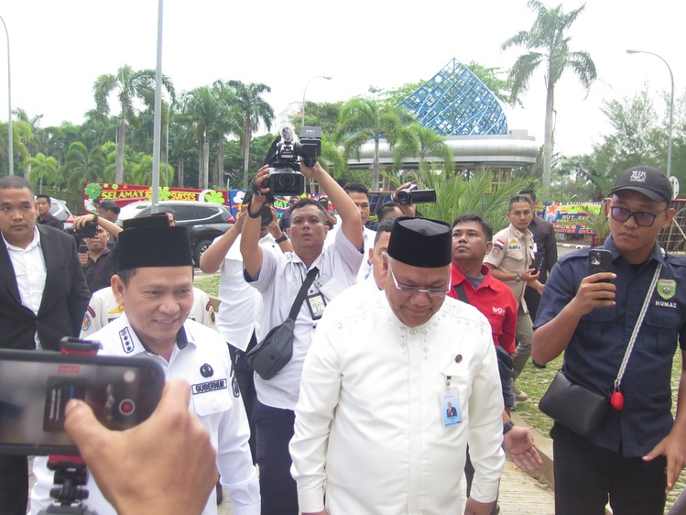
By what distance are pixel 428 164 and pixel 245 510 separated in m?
8.75

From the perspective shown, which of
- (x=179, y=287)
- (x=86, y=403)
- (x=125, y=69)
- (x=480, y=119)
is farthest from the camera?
(x=480, y=119)

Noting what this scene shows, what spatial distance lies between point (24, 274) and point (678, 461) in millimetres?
3680

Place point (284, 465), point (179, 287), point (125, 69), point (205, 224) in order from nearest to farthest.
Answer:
point (179, 287), point (284, 465), point (205, 224), point (125, 69)

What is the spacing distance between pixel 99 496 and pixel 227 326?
2.86 meters

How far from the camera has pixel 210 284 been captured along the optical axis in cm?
1396

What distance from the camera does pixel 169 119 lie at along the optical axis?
3928cm

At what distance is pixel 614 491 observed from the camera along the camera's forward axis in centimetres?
289

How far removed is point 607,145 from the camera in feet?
142

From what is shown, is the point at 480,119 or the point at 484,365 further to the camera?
the point at 480,119

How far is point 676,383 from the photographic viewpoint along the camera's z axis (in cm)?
640

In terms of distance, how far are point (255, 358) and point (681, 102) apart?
3960cm

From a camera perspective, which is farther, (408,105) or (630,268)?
(408,105)

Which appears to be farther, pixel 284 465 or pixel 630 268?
pixel 284 465

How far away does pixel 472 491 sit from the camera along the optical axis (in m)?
2.56

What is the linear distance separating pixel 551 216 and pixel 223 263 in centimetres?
2574

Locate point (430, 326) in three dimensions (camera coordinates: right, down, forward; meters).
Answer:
(0.33, 0.26, 2.44)

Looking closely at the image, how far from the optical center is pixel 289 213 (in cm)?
437

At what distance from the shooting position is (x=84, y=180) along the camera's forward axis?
52.3 metres

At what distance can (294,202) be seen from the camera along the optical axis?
4.34 metres

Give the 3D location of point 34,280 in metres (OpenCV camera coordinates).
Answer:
(-1.93, 0.15, 4.00)

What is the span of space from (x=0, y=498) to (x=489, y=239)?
329cm

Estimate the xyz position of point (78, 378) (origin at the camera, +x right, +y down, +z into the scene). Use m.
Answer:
(-0.42, 0.19, 1.02)
